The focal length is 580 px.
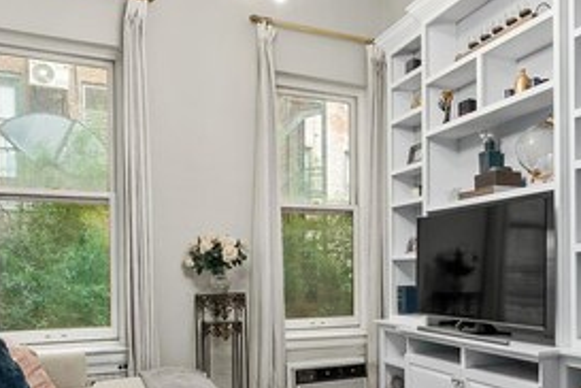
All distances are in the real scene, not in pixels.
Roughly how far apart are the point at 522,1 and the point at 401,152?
4.62 ft

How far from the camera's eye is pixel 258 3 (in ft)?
15.5

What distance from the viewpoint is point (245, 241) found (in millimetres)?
4470

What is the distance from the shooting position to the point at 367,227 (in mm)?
4769

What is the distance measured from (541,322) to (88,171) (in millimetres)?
3153

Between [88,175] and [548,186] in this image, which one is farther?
[88,175]

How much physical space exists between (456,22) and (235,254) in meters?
2.19

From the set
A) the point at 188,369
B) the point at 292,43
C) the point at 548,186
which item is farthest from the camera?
the point at 292,43

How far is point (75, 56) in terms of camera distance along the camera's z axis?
4.31m

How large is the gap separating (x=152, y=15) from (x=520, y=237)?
3.00 m

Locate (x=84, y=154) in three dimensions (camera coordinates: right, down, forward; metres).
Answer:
(-1.40, -0.24, 4.28)

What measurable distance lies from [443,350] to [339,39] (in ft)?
8.85

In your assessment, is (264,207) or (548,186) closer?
(548,186)

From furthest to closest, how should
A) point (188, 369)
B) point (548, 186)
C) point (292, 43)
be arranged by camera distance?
point (292, 43) > point (188, 369) > point (548, 186)

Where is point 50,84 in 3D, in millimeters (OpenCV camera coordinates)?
(-1598, -704, 4272)

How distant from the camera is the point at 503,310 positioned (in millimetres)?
2913

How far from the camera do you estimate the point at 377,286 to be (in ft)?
15.2

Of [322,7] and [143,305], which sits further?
[322,7]

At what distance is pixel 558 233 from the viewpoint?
2.71 meters

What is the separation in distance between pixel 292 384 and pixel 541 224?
238cm

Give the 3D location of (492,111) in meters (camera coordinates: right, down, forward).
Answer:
(1.15, -0.45, 3.26)

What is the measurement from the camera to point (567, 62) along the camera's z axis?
9.16 ft

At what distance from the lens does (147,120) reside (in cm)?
422
